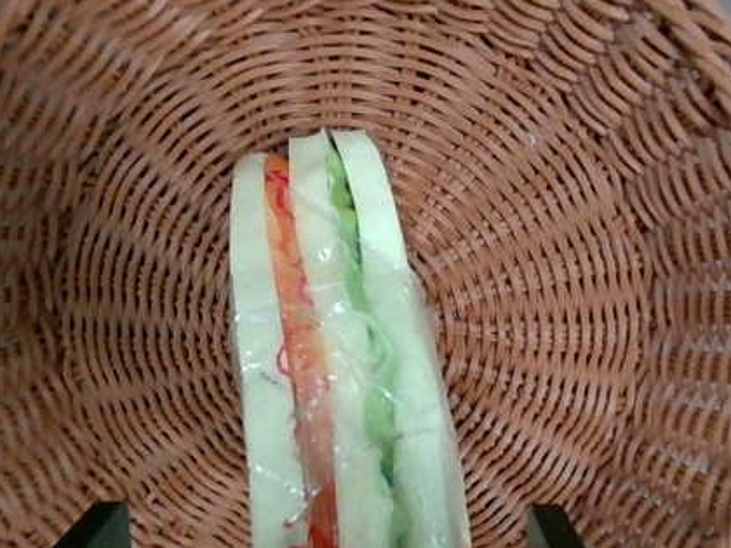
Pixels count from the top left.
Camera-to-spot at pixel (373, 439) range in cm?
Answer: 15.7
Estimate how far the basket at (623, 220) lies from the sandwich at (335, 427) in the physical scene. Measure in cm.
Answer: 13.5
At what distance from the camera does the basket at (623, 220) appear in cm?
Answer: 23.4
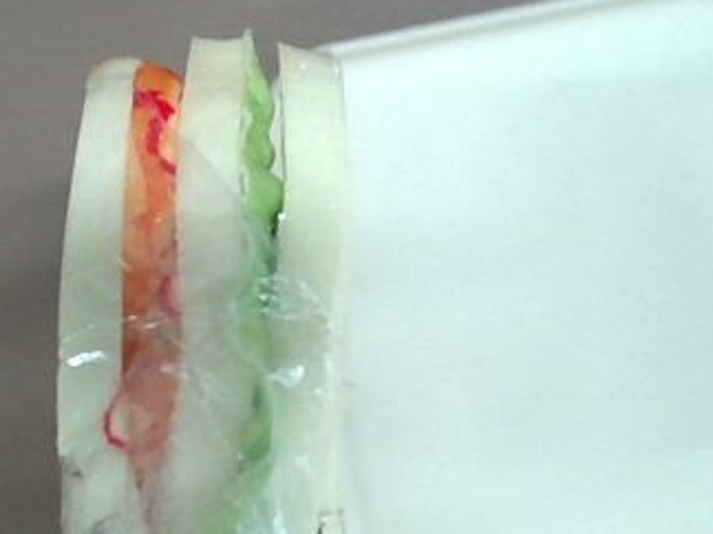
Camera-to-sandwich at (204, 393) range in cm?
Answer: 12.0
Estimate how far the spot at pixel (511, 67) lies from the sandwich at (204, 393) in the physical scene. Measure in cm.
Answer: 22.9
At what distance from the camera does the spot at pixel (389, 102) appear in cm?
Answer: 31.7
